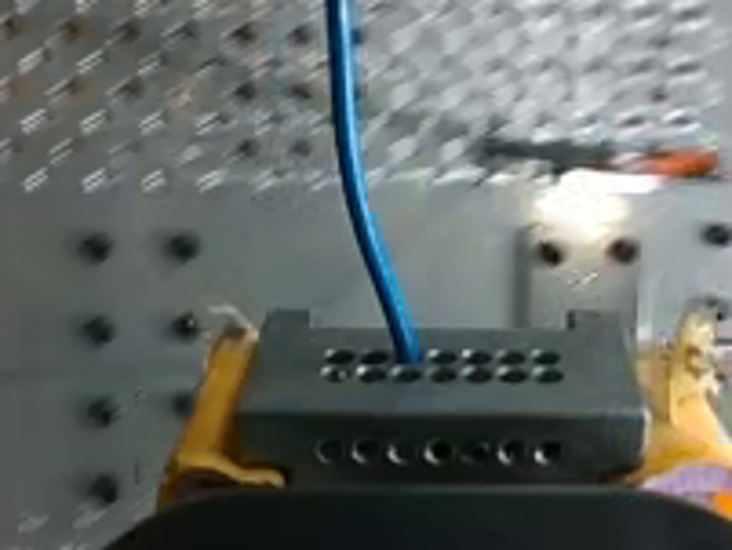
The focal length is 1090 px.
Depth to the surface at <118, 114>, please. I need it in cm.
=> Close to 39.6 centimetres.
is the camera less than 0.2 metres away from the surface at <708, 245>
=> no
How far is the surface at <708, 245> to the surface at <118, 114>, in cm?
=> Somewhere around 23.3 centimetres.
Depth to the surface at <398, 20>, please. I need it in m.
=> Around 0.404 metres.
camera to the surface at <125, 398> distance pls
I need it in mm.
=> It's about 412 millimetres away.
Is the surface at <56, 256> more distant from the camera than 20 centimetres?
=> yes
